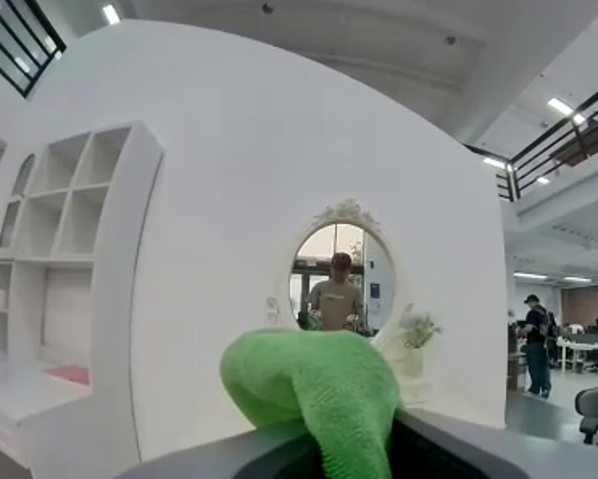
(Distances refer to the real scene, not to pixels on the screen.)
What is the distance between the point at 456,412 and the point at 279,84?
6.736 feet

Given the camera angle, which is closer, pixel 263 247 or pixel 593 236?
pixel 263 247

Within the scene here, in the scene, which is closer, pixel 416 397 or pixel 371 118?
pixel 416 397

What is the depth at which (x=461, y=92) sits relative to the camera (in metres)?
4.334

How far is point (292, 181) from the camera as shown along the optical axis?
3.993 feet

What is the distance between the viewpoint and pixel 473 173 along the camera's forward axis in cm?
124.1

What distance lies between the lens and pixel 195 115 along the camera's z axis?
1.414 m

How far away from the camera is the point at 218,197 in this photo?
4.024ft

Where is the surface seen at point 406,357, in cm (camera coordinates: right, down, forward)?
(45.1, 50.9, 89.4)

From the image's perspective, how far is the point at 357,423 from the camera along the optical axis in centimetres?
5.8

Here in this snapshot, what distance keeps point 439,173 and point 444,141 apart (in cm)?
26.9

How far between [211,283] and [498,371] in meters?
1.528

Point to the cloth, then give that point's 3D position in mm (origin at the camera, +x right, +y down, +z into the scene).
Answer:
[342, 416], at (10, 52, 59)

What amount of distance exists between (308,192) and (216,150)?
550 mm

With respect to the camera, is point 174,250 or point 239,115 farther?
point 239,115

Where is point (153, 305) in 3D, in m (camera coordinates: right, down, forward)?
(-0.689, 0.276, 1.100)

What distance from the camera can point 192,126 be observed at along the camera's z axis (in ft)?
4.553

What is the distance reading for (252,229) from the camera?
3.788 feet
